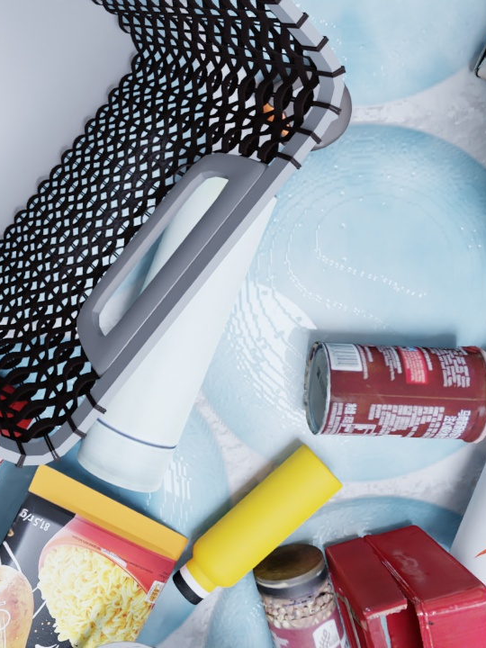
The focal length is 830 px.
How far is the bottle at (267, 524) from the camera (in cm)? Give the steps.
Opposite edges: (181, 594), (324, 463)
True size across the line of sight ≈ 14.6 cm
Size in pixels = sqrt((324 - 181)^2 + (594 - 463)^2) = 194 px
Distance from the camera = focal length * true size / size in pixels = 830 * 14.6 / 194 = 62.5 cm
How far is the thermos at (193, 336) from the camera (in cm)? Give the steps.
Opposite edges: (225, 180), (104, 481)
True size across the line of sight ≈ 23.1 cm
Size in pixels = sqrt((225 - 104)^2 + (481 - 180)^2) = 324 px
Distance from the camera = focal length * true size / size in pixels = 830 * 23.1 / 324 = 59.2 cm
